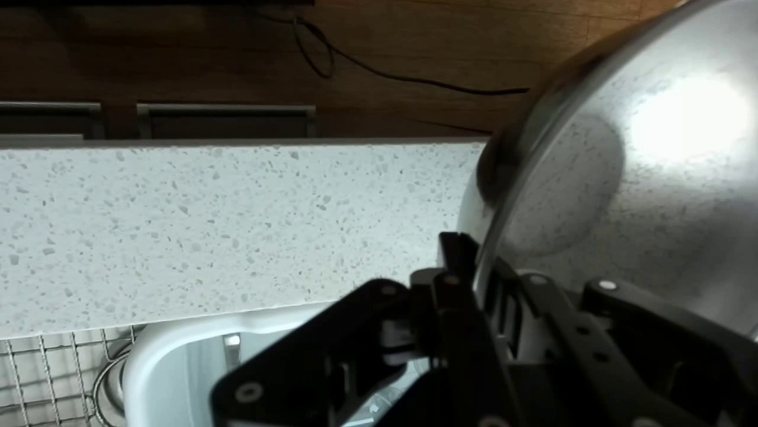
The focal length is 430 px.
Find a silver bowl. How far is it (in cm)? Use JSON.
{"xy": [652, 196], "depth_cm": 21.1}
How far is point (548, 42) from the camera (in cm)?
123.5
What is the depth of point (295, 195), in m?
0.250
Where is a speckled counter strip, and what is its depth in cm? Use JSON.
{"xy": [236, 236], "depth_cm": 24.5}
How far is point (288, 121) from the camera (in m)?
0.447
